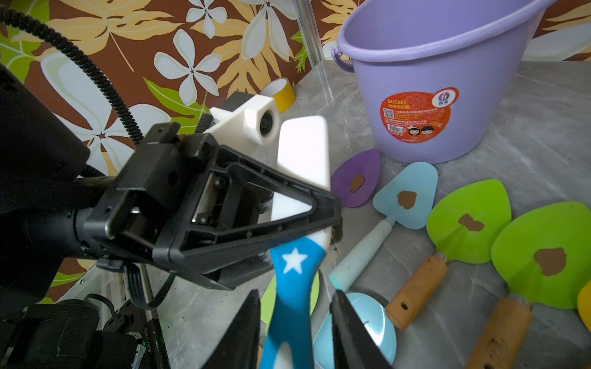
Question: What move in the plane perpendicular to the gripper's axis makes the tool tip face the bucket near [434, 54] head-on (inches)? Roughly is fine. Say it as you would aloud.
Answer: Right five inches; up four inches

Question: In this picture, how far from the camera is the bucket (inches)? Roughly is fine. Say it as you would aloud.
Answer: Seven inches

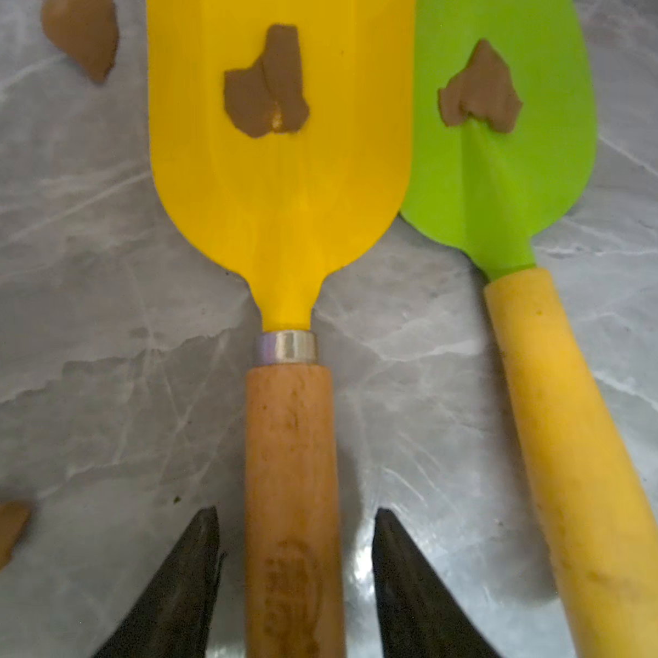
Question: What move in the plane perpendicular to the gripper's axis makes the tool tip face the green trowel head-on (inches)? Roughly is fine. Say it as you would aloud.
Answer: Right two inches; up three inches

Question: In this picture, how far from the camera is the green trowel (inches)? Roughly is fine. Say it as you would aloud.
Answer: Four inches

